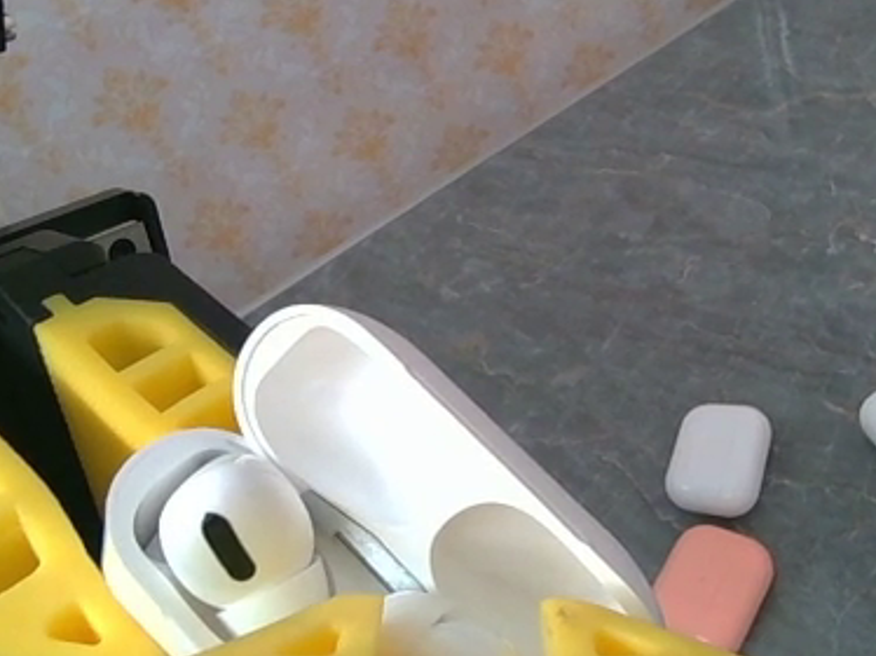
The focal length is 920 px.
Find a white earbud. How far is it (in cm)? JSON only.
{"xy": [233, 525], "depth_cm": 9.4}
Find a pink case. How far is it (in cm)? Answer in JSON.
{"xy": [710, 586], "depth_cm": 39.3}
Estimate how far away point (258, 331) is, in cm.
10.7
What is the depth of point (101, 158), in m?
0.679
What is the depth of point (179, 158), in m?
0.707
